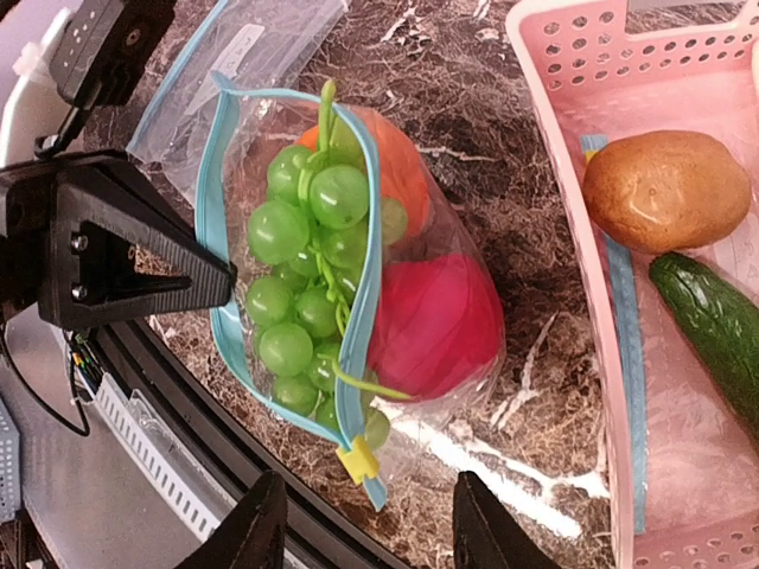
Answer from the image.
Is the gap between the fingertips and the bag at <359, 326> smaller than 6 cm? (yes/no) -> Yes
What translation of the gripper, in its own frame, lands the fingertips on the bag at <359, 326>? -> Left: 0.3 cm, up: 2.4 cm, forward: 4.2 cm
